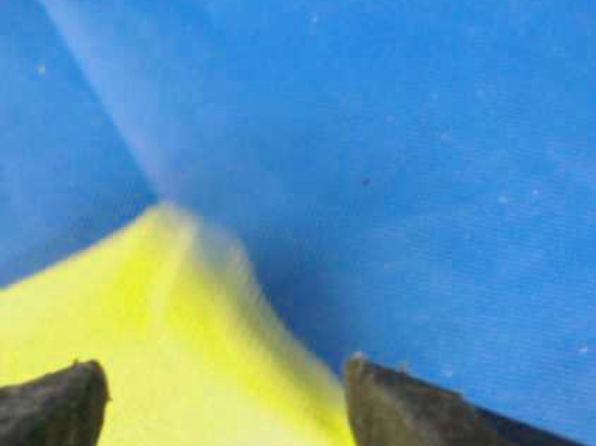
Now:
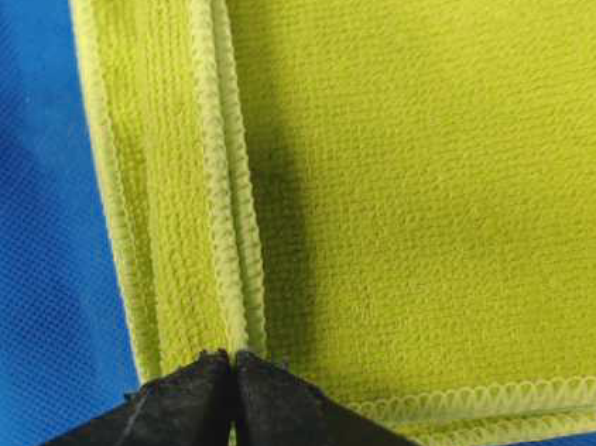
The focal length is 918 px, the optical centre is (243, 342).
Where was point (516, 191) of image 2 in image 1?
out of view
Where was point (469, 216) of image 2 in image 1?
out of view
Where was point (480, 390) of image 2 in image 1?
out of view
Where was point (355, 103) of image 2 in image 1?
out of view
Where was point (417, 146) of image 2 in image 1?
out of view
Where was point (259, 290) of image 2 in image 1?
out of view
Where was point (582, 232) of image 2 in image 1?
out of view
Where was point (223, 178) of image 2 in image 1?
out of view
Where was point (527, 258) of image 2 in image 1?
out of view
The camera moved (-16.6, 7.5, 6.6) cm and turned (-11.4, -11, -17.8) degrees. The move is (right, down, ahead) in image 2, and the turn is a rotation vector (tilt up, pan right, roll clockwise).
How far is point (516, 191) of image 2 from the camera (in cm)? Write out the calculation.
Match in image 1: out of view, so can't triangulate
Depth by eye ≈ 17.3 cm
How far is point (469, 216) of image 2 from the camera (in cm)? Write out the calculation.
Match in image 1: out of view, so can't triangulate
Depth by eye ≈ 17.4 cm
